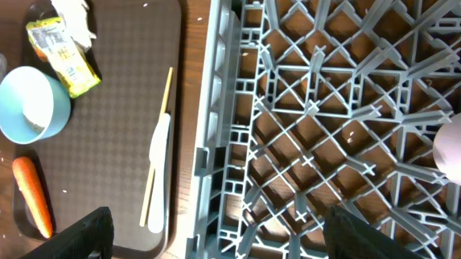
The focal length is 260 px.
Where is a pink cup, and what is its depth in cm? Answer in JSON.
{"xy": [460, 150], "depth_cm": 22.8}
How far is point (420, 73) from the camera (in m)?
0.28
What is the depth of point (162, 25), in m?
0.39
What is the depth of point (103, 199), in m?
0.41
